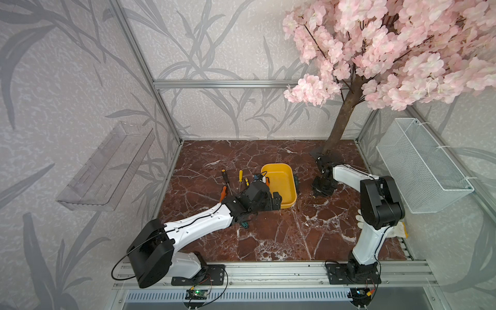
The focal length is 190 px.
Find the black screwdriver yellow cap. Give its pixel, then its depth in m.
(223, 172), 1.047 m
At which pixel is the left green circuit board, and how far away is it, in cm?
(197, 295), 71.4 cm
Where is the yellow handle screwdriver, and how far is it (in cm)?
(240, 173), 104.8 cm
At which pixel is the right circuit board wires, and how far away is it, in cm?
(361, 297), 73.0 cm
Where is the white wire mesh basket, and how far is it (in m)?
(423, 170), 0.643 m
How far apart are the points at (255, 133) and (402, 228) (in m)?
0.908
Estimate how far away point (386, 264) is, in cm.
78.5
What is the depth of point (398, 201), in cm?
52.5
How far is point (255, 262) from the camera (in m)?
0.785
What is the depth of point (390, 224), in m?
0.539
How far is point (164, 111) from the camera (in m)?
1.059
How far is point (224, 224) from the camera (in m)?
0.550
